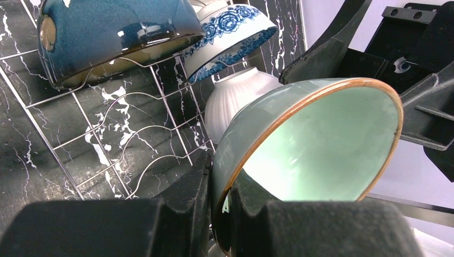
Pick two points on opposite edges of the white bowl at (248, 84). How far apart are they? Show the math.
Real size ≈ 8.9 cm
Edge pixels: (205, 123), (261, 71)
Size in the image = √((261 - 205)² + (123 - 71)²) = 76 px
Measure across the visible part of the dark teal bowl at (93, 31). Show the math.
Real size ≈ 12.2 cm
Edge pixels: (38, 44), (193, 44)
Size in the image = 193 - 38 = 155 px
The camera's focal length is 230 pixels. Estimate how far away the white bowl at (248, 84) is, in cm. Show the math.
Depth = focal length × real size / size in the image = 230 × 8.9 / 76 = 26.9 cm
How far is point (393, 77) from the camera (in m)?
0.212
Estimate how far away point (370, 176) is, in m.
0.151
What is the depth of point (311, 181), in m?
0.164
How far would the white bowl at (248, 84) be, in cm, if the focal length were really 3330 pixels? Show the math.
Depth = focal length × real size / size in the image = 3330 × 8.9 / 76 = 390.0 cm
